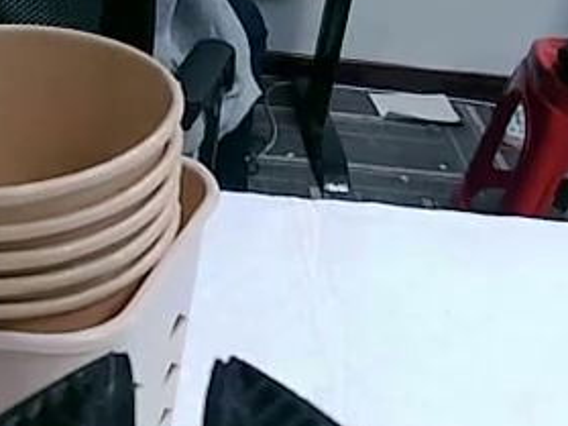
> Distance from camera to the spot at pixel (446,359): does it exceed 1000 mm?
no
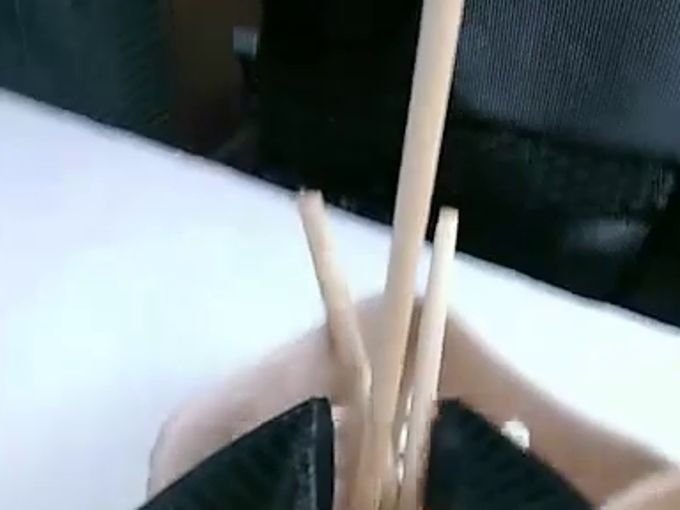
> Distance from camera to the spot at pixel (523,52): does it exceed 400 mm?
yes
